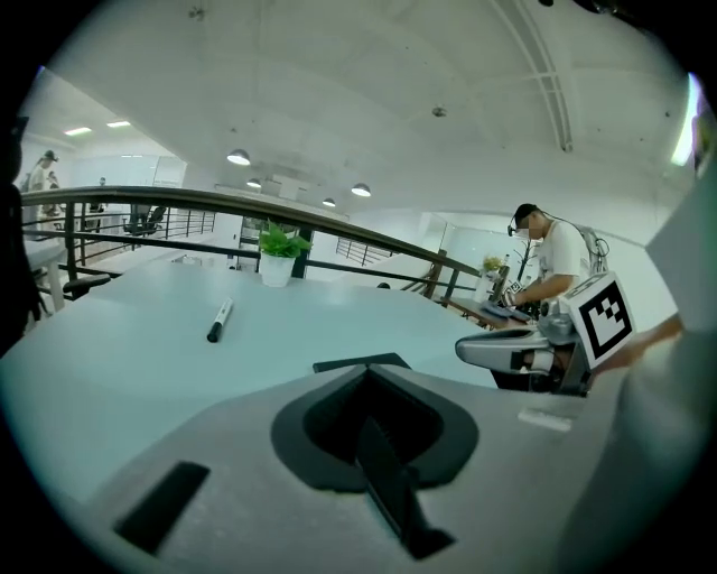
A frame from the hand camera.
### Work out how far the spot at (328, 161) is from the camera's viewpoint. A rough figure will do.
approximately 4.6 metres

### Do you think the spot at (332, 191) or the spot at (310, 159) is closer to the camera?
the spot at (310, 159)

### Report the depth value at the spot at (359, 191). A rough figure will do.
approximately 4.2 metres

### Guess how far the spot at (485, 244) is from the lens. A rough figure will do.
approximately 4.4 metres

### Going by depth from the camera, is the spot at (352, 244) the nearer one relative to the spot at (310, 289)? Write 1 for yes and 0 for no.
0

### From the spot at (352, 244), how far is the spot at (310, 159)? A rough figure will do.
approximately 3.6 metres

